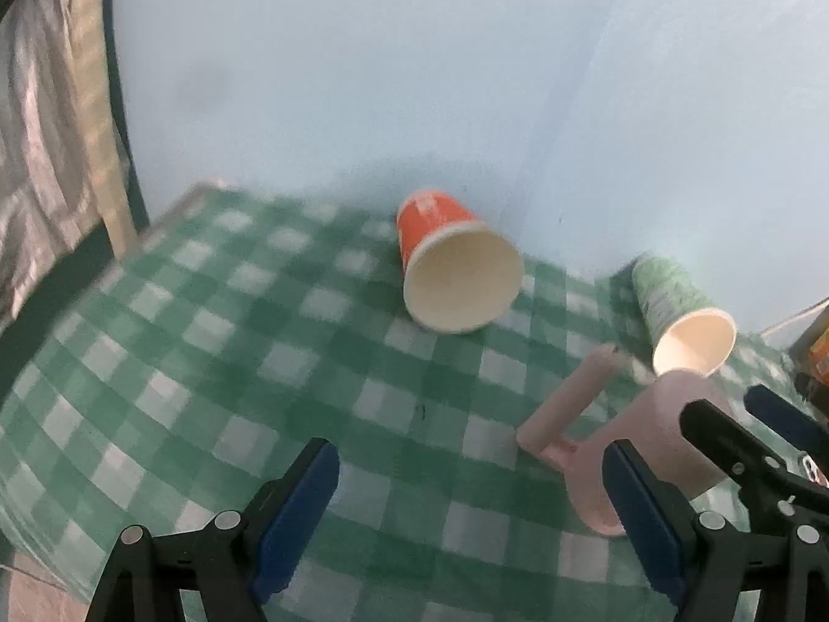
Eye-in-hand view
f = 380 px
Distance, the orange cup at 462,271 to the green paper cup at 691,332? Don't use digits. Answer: Twenty-five centimetres.
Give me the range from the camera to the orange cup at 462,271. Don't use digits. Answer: Twenty-seven centimetres.
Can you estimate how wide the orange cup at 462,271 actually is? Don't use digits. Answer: Ten centimetres.
